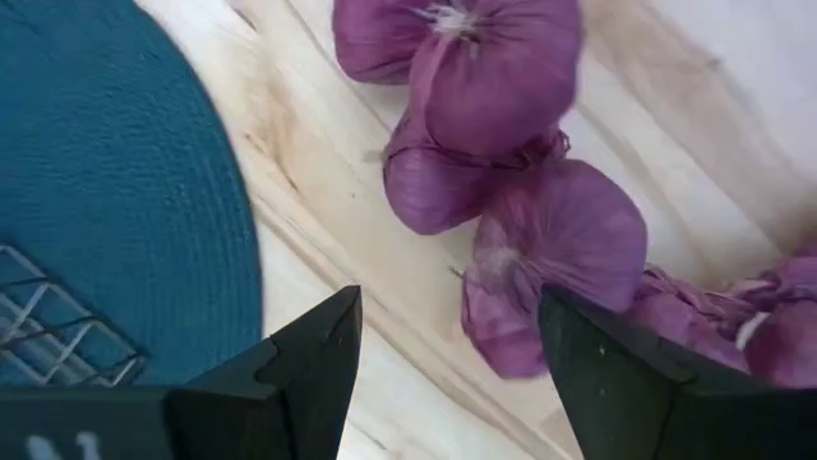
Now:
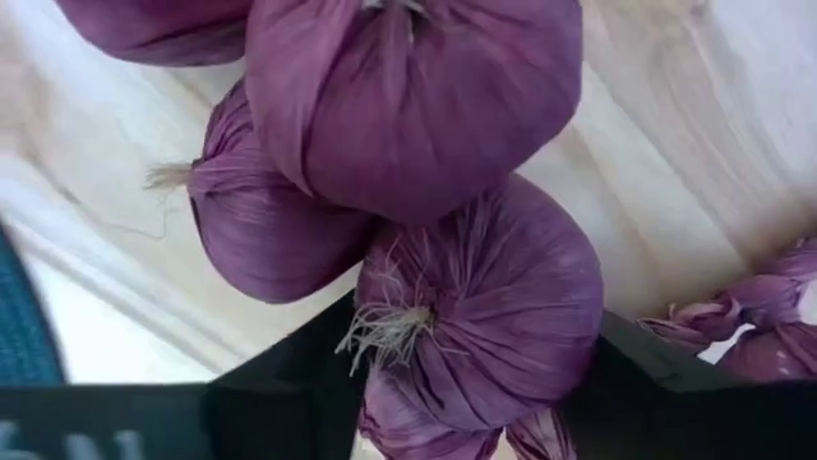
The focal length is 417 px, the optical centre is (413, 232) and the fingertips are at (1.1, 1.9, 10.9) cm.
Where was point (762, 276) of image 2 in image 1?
[802, 258]
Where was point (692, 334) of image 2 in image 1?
[744, 305]
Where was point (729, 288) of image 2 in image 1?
[772, 268]
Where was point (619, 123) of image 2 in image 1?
[662, 140]
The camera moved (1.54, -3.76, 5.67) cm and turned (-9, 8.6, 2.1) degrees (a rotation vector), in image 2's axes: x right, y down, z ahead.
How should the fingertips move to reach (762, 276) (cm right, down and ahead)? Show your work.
Match in image 1: (802, 258)
Lens distortion: small
Without the rotation = (802, 258) rotated by (9, -8.6, -2.1) degrees = (700, 181)
Parallax in y = 181 - 276 = -95 px
Pixels from centre = 181 - 232 = -51 px
Depth = (focal length * move down - pixels from centre * move ahead) / parallax = (417 * (-3.76) - (-51) * 5.67) / (-95) = (-1567.92 - (-289.17)) / (-95) = -1278.75 / (-95) = 13.5 cm
Right of the camera: about 11.5 cm
Down from the camera: about 1.5 cm
Offset = (right, down, depth) - fingertips = (11.5, 1.5, 13.5) - (1.1, 1.9, 10.9) = (10.4, -0.4, 2.6) cm
If I closed now, would that point be between the fingertips? no
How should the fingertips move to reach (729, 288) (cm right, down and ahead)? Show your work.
Match in image 1: (772, 268)
Lens distortion: small
Without the rotation = (772, 268) rotated by (9, -8.6, -2.1) degrees = (675, 191)
Parallax in y = 191 - 288 = -97 px
Pixels from centre = 191 - 232 = -41 px
Depth = (focal length * move down - pixels from centre * move ahead) / parallax = (417 * (-3.76) - (-41) * 5.67) / (-97) = (-1567.92 - (-232.47)) / (-97) = -1335.45 / (-97) = 13.8 cm
Right of the camera = (x - centre x) * depth / focal length = (729 - 413) * 13.8 / 417 = 10.5 cm
Down from the camera = (y - centre y) * depth / focal length = (288 - 232) * 13.8 / 417 = 1.9 cm
Offset = (right, down, depth) - fingertips = (10.5, 1.9, 13.8) - (1.1, 1.9, 10.9) = (9.4, 0.0, 2.9) cm
If I closed now, would that point be between the fingertips? no
